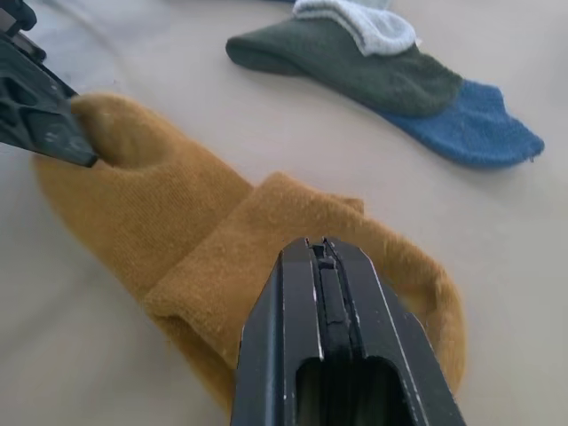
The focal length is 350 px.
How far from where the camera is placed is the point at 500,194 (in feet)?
0.671

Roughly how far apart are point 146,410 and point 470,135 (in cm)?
22.6

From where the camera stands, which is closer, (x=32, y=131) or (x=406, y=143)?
(x=32, y=131)

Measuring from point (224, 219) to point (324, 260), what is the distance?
0.227 feet

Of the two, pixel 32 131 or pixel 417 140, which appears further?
pixel 417 140

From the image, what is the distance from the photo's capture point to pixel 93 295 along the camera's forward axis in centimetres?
13.6

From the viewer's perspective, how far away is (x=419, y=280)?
129 mm

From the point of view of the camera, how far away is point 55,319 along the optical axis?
0.425 feet

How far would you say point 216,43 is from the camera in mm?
239

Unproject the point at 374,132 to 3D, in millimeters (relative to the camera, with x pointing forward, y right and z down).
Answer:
(218, 60, -50)

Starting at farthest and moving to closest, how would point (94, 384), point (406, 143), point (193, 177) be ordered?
point (406, 143) → point (193, 177) → point (94, 384)

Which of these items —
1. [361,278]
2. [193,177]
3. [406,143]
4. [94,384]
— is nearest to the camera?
[361,278]

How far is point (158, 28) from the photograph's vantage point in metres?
0.236

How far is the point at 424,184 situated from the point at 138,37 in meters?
0.203

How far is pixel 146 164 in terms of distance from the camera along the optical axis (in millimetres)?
144

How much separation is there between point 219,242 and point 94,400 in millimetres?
68

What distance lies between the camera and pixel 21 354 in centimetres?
12.3

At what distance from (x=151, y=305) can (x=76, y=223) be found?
5.1cm

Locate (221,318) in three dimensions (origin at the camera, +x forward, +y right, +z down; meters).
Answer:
(0.111, -0.018, 0.033)

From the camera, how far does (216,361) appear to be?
11.1cm

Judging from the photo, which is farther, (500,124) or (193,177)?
(500,124)

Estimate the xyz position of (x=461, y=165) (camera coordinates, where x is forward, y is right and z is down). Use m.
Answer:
(0.213, 0.112, -0.029)

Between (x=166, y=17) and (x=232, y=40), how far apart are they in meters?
0.062
